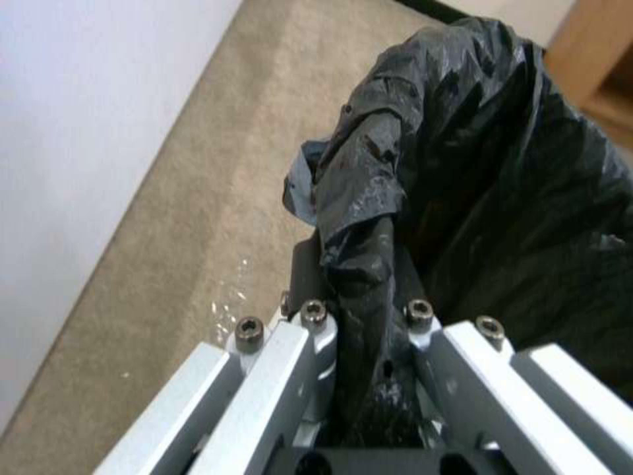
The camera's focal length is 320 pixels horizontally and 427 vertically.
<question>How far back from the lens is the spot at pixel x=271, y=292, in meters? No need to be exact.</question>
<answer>0.54 meters</answer>
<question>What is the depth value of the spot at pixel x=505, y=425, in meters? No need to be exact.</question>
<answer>0.07 meters</answer>
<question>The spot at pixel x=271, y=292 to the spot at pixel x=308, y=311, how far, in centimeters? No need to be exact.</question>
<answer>45 centimeters</answer>
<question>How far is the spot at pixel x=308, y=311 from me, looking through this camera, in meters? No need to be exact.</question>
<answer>0.10 meters</answer>
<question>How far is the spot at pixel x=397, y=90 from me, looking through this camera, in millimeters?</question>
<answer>133 millimeters</answer>
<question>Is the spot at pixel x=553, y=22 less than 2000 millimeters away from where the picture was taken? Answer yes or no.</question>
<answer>yes</answer>
